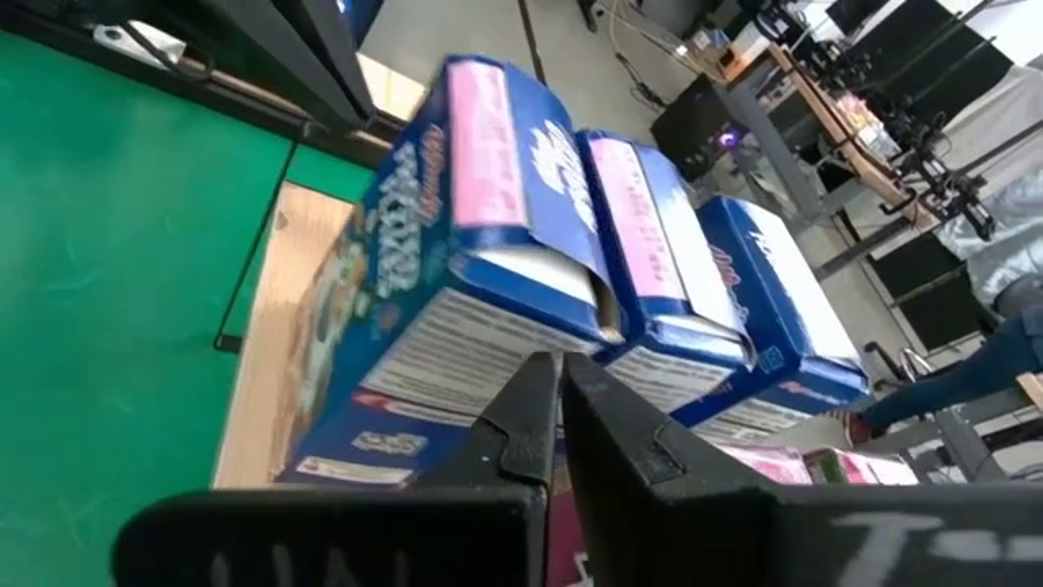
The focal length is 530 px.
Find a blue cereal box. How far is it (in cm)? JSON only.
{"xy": [686, 348], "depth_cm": 12.1}
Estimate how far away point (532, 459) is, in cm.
6.4
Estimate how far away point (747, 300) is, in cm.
16.8
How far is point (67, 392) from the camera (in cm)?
27.1
